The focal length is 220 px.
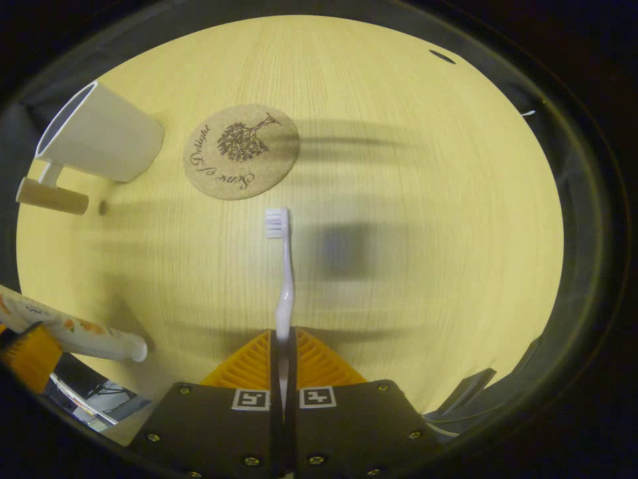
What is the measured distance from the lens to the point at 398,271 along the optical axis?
0.149 metres

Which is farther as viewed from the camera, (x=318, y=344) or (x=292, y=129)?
(x=292, y=129)

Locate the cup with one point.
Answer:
[103,140]

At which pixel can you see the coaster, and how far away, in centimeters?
(240, 151), 14.4 centimeters

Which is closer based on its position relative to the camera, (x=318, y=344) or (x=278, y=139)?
(x=318, y=344)

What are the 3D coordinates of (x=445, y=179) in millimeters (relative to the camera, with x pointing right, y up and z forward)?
(114, 59, 158)

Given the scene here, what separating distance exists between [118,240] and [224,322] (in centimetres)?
13.7

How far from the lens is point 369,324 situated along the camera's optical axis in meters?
0.145

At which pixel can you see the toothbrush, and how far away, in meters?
[285, 311], 0.138 meters

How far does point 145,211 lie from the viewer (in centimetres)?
13.9

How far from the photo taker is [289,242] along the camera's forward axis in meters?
0.145

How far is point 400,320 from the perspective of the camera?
146mm

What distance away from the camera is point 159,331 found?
13.2 cm

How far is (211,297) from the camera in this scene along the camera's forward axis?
5.46 inches

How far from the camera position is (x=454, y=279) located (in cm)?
15.2

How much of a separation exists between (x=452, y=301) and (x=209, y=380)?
0.184 meters

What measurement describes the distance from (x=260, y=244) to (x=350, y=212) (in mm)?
68

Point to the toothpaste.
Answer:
[59,326]

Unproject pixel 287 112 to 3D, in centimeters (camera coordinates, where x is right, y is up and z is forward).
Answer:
(-2.2, 12.5, 15.4)

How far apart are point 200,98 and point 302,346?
10.54 inches
